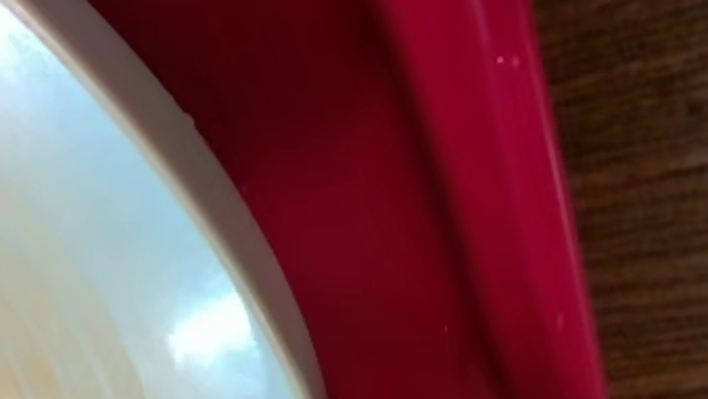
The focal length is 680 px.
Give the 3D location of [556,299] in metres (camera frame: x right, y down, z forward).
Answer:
(0.023, 0.012, 0.079)

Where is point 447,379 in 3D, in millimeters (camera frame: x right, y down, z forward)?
(12, 23, 87)

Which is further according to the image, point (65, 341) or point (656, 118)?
point (65, 341)

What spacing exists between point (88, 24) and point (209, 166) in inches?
0.78

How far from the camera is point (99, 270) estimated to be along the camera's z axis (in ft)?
0.290

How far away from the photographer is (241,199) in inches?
3.16

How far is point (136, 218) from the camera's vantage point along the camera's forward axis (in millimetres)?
83

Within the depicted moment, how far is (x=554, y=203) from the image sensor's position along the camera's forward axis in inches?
2.89

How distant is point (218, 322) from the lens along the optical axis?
0.289 ft

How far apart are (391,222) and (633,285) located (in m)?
0.029

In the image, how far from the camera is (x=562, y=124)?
7.0 centimetres

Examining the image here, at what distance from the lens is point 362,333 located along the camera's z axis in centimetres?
8.6

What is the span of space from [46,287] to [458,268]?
0.056 m

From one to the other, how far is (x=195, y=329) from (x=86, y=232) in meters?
0.019

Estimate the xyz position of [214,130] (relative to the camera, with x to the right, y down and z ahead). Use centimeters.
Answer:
(-1.6, -0.8, 7.7)

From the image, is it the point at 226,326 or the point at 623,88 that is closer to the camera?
the point at 623,88

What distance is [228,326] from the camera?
0.088 meters

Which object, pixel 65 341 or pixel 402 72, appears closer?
pixel 402 72

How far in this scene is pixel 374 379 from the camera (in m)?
0.089

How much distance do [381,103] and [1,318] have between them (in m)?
0.065
